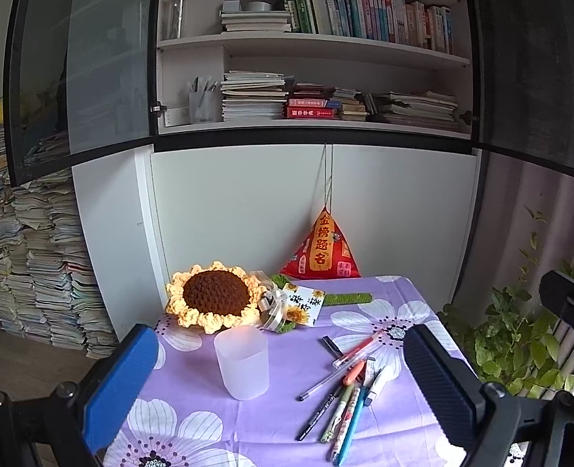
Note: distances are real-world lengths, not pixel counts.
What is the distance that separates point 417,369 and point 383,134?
2.738 feet

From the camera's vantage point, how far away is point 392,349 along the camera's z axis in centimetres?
48.6

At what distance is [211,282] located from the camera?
1.809 ft

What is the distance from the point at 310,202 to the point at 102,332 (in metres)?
0.982

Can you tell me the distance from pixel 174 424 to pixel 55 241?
0.898m

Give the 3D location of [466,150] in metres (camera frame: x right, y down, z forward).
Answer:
(0.611, -0.289, 0.844)

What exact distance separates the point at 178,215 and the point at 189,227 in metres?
0.052

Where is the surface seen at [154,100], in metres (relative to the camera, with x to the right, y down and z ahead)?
(-0.375, -0.379, 0.715)

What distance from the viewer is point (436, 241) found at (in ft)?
3.077

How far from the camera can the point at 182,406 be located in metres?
0.366

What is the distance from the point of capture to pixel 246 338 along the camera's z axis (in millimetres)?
400

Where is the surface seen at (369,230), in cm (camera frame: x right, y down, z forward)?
(26.0, -1.1, 90.2)

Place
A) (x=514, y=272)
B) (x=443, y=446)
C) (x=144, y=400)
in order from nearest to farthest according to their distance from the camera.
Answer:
(x=443, y=446)
(x=144, y=400)
(x=514, y=272)

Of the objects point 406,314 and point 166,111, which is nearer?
point 406,314

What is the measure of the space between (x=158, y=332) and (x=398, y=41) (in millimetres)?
1115

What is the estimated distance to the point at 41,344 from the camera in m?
1.016

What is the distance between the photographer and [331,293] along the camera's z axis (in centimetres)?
65.3

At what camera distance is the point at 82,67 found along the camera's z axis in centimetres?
40.8

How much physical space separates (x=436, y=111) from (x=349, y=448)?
1.022 metres

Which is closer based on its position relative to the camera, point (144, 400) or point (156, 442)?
point (156, 442)

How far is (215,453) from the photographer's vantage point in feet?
0.966

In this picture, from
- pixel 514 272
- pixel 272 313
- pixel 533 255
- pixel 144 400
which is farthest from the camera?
pixel 514 272
